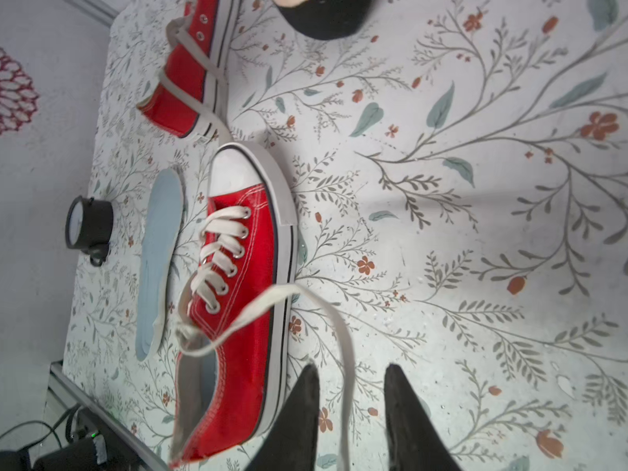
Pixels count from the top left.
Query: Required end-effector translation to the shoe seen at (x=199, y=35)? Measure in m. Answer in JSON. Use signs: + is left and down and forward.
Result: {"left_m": 0.181, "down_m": -0.141, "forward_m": 0.305}
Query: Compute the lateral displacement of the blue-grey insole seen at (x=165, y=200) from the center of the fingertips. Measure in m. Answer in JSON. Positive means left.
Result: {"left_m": 0.262}
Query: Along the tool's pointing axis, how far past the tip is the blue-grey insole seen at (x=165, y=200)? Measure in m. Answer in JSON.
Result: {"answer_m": 0.280}
